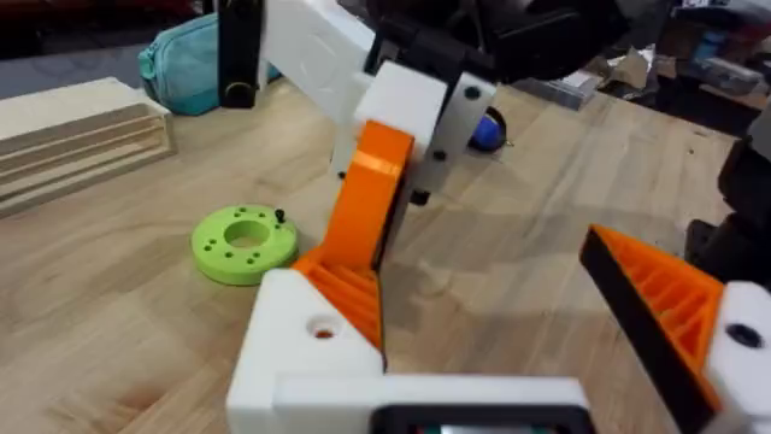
Q1. The green disc @ 242,240 — depth?
A1. 39.6 centimeters

Q2. Looking at the picture, what's the actual width of the green disc @ 242,240?
A2. 8.5 centimeters

